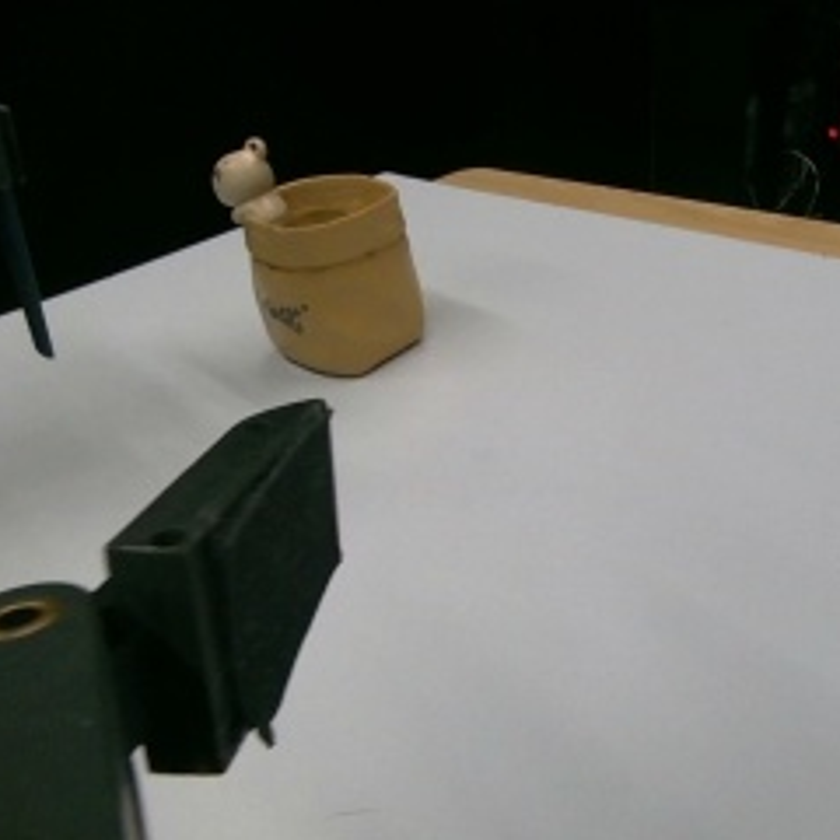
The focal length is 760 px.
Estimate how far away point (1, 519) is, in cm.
29.9
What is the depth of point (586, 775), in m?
0.184
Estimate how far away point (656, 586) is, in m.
0.232
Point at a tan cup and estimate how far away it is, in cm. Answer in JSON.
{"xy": [337, 288], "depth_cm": 34.1}
